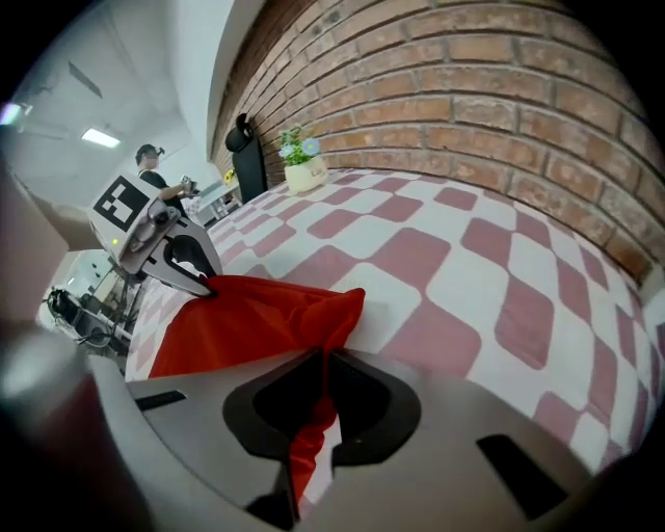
Pixel column 277, row 158 lies at roughly 0.728 m from the camera.
Looking through the camera, pixel column 426, row 281 is about 0.139 m away.
Along the camera's viewing axis, pixel column 418, row 345 is 0.106 m out.
Seen from the camera, pixel column 266, row 235 lies at a depth of 0.296 m.
The range offset of pixel column 204, row 171 beyond pixel column 248, row 356 is 2.622 m.
